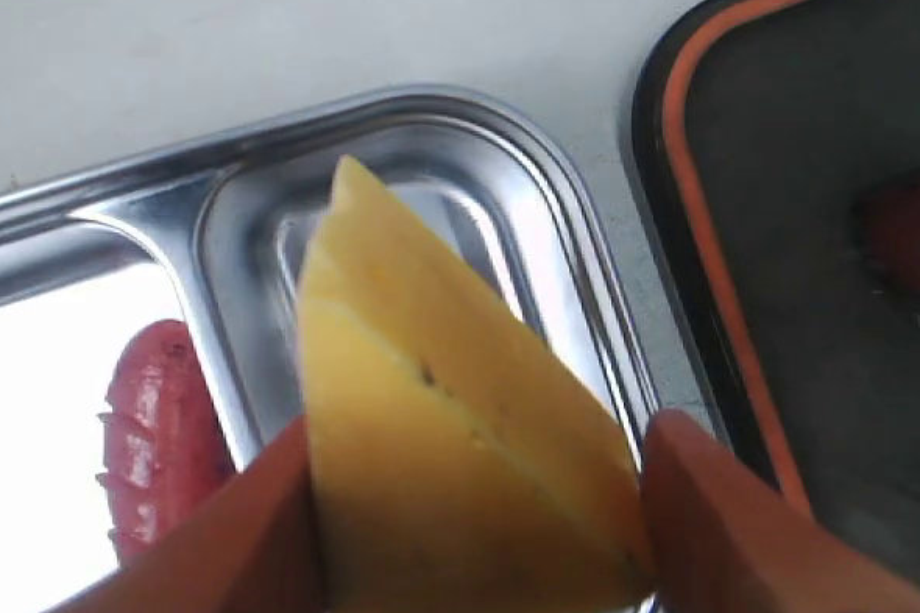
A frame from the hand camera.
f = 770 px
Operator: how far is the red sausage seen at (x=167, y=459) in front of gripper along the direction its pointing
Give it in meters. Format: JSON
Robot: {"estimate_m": 0.06}
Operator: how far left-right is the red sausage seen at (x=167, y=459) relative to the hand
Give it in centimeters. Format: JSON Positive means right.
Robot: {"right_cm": -8}
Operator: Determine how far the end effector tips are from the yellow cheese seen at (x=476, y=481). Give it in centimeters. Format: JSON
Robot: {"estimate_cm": 2}
